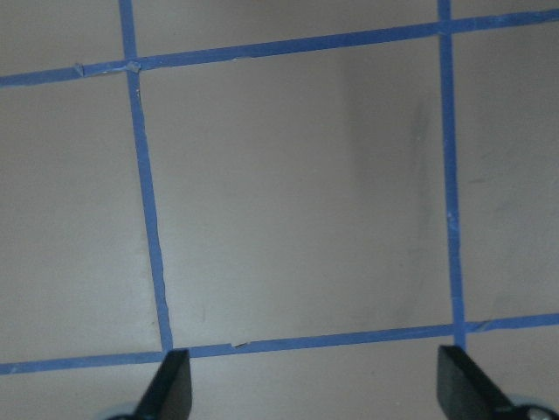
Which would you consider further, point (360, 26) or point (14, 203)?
point (14, 203)

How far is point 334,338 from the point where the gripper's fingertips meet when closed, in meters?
0.19

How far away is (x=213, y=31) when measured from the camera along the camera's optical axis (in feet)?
1.03

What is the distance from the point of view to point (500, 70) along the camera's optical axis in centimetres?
31.1

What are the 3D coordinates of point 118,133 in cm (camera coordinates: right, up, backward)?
(-13.0, 6.1, -32.5)

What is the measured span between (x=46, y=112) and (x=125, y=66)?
75 millimetres

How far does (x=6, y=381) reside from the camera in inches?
13.96

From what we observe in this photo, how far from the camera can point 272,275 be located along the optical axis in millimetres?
336

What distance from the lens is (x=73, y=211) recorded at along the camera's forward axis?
33.4cm

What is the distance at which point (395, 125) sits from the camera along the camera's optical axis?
31.8 cm

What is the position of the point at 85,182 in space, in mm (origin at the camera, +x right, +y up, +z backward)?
(-160, 22, -331)

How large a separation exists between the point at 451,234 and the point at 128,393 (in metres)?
0.30

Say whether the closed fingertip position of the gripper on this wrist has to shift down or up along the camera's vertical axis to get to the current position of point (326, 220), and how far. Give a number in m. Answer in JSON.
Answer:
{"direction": "up", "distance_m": 0.050}

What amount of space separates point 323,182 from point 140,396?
243 millimetres

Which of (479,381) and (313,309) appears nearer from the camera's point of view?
(479,381)

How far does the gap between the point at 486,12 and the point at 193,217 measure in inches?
10.89

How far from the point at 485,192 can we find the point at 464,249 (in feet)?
0.16

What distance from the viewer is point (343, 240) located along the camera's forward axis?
1.085 ft

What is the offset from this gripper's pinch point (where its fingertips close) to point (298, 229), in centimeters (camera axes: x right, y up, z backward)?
(0.2, 4.2, -17.1)

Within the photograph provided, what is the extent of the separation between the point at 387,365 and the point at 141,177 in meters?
0.26

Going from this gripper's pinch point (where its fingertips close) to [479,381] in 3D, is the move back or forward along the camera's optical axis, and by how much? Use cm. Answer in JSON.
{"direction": "back", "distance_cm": 4.3}

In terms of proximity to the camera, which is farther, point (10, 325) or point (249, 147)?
point (10, 325)

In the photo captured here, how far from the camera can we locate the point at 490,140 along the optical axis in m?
0.32

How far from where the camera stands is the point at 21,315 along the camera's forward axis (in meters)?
0.35

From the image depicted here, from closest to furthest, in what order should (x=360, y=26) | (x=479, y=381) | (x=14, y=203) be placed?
1. (x=479, y=381)
2. (x=360, y=26)
3. (x=14, y=203)

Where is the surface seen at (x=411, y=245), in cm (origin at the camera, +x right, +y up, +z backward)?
(10.6, -2.9, -33.0)

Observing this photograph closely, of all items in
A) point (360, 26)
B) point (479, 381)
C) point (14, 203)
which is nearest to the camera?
point (479, 381)
